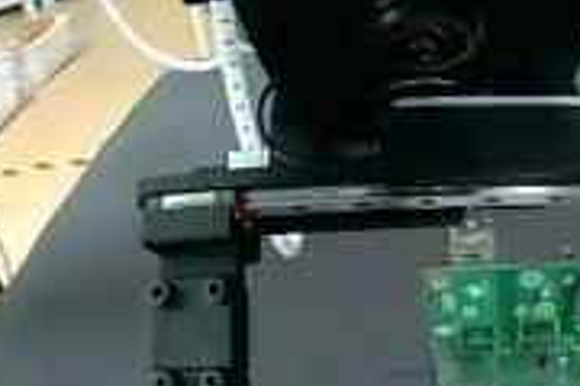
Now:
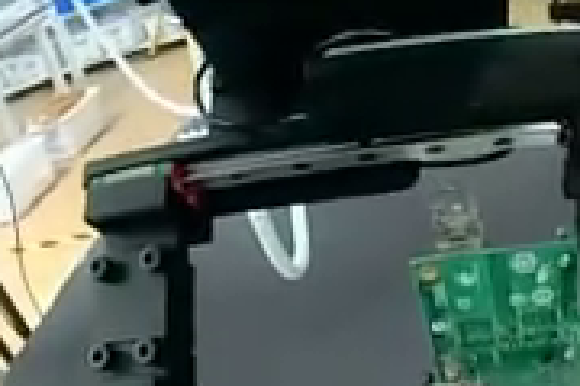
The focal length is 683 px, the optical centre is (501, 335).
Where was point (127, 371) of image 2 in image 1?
out of view
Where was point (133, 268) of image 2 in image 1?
[196, 296]
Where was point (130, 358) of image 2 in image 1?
out of view
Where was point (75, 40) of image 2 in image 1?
out of view
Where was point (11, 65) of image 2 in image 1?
out of view
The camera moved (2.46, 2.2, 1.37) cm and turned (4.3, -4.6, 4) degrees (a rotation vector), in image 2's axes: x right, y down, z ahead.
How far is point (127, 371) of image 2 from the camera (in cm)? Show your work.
Same point in image 1: out of view, so can't triangulate
Depth ≈ 12.8 cm
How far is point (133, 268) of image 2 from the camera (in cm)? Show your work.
Same point in image 1: (196, 296)
Lens distortion: too large to triangulate
Depth ≈ 13.3 cm
